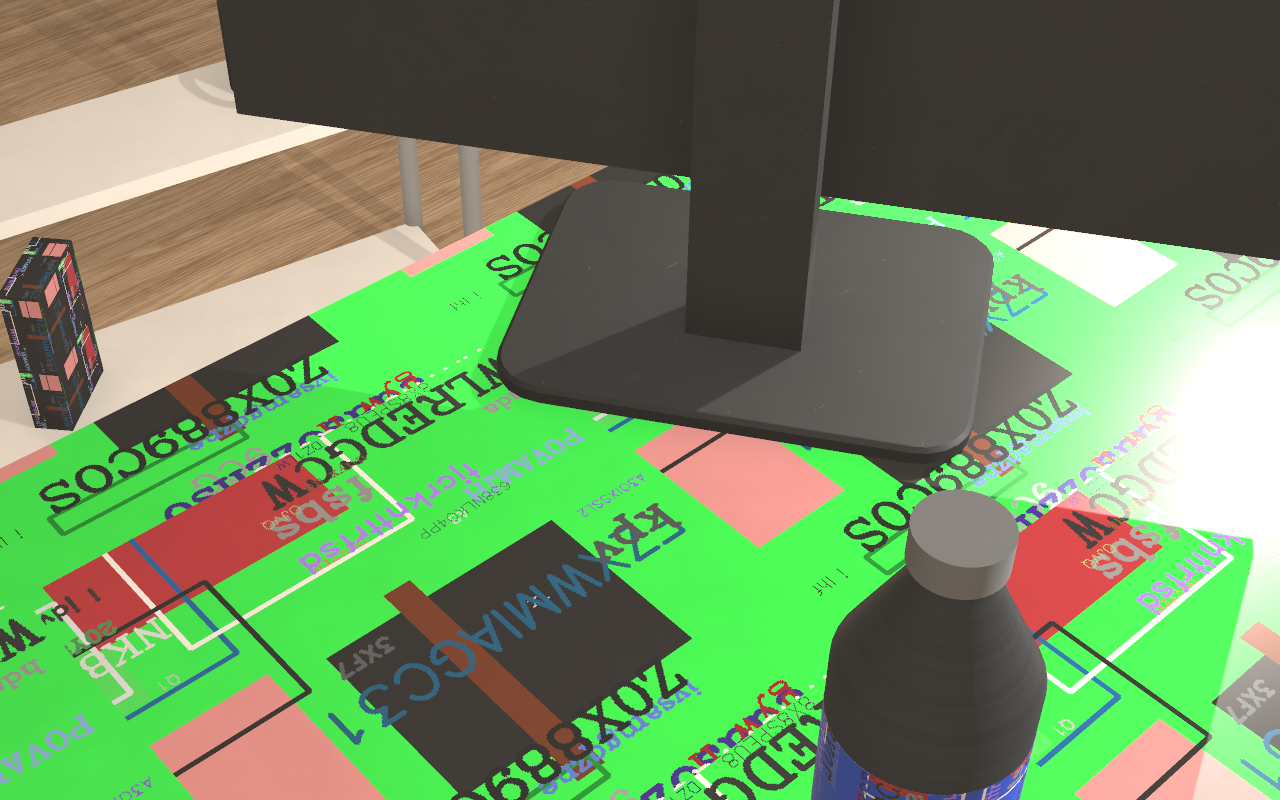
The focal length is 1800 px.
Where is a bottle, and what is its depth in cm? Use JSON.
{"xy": [935, 669], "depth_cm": 50.7}
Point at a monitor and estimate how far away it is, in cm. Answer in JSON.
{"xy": [763, 159], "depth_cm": 77.3}
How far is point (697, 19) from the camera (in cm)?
73.6
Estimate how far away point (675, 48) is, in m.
0.778
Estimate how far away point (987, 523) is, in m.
0.499
